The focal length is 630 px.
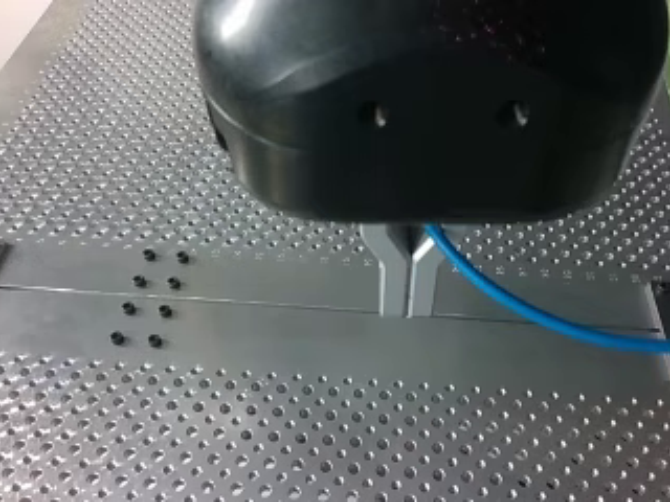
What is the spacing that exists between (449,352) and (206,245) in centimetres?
24.2

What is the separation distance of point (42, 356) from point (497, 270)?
38.7cm

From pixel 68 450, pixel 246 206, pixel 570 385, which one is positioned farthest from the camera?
pixel 246 206

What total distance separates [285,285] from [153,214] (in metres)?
0.16

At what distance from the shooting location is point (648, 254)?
580 millimetres

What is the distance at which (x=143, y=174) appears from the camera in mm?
656

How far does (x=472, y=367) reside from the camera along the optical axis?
0.50 metres

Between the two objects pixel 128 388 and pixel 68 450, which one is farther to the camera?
pixel 128 388

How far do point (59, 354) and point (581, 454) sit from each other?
0.41 meters

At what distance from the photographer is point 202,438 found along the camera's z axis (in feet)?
1.52

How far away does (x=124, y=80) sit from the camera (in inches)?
30.22

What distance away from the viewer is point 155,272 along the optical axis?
56.9 cm

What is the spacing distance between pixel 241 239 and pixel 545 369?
292 millimetres

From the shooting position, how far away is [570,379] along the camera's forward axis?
1.619 ft

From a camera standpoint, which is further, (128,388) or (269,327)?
(269,327)

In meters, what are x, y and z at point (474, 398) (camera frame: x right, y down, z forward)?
(0.107, 0.114, 0.483)

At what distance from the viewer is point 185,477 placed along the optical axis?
445 mm

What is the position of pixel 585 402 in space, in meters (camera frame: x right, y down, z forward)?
(0.193, 0.117, 0.481)

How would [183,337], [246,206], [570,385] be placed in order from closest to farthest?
1. [570,385]
2. [183,337]
3. [246,206]

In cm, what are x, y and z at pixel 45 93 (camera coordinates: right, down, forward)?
(-33.1, -18.0, 75.1)

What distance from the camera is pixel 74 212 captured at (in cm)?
62.1

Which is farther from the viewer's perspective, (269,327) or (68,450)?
(269,327)
